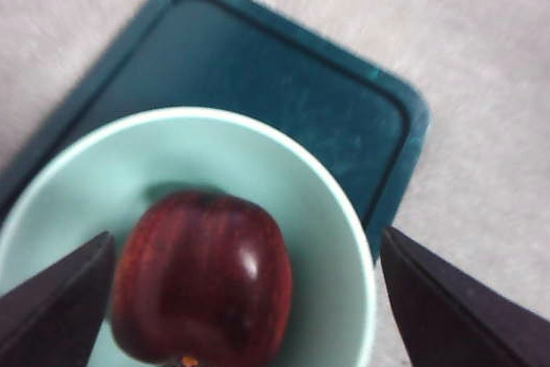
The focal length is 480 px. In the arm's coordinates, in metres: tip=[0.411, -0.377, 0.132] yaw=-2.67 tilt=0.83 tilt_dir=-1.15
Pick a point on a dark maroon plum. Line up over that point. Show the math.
Dark maroon plum: at (202, 282)
Spot straight below the gripper: (245, 274)
Offset right in the picture ≈ -0.015 m
Offset up in the picture ≈ -0.003 m
Picture right, in the arm's axes = (cos(yaw), sin(yaw)) = (cos(-2.67), sin(-2.67)) = (-0.891, -0.454)
Picture up, in the arm's axes = (-sin(yaw), cos(yaw)) = (0.454, -0.891)
Move = offset right × picture right + offset up × picture up = -0.015 × (-0.891, -0.454) + (-0.003) × (0.454, -0.891) = (0.012, 0.009) m
New position = tip + move = (0.411, -0.377) + (0.012, 0.009) = (0.423, -0.368) m
Distance to move = √(0.012² + 0.009²) = 0.015 m
Lined up to begin with (within 0.02 m)? 0.015 < 0.02, so yes
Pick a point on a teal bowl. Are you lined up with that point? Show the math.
Teal bowl: at (326, 222)
Spot straight below the gripper: (245, 274)
Offset right in the picture ≈ 0.031 m
Offset up in the picture ≈ 0.022 m
Picture right, in the arm's axes = (cos(yaw), sin(yaw)) = (cos(-2.67), sin(-2.67)) = (-0.891, -0.454)
Picture up, in the arm's axes = (-sin(yaw), cos(yaw)) = (0.454, -0.891)
Move = offset right × picture right + offset up × picture up = 0.031 × (-0.891, -0.454) + 0.022 × (0.454, -0.891) = (-0.018, -0.034) m
New position = tip + move = (0.411, -0.377) + (-0.018, -0.034) = (0.393, -0.411) m
Distance to move = √((-0.018)² + (-0.034)²) = 0.038 m
Lined up (within 0.02 m)? 0.038 ≥ 0.02, so no
